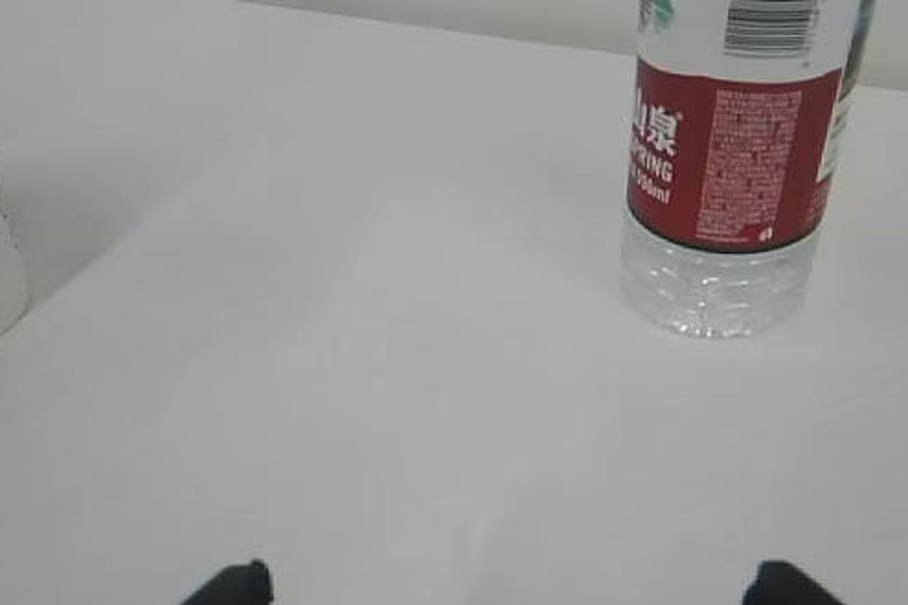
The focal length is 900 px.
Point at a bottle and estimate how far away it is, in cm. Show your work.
Location: (747, 81)
Endpoints: (631, 157), (833, 172)
Size in pixels = sqrt((833 - 631)^2 + (172 - 157)^2) = 203 px
Physical size ≈ 5.9 cm
Distance = focal length * physical size / size in pixels = 900 * 5.9 / 203 = 26.2 cm
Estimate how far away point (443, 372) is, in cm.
29.5
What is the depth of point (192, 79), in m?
0.451
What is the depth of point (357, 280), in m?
0.331
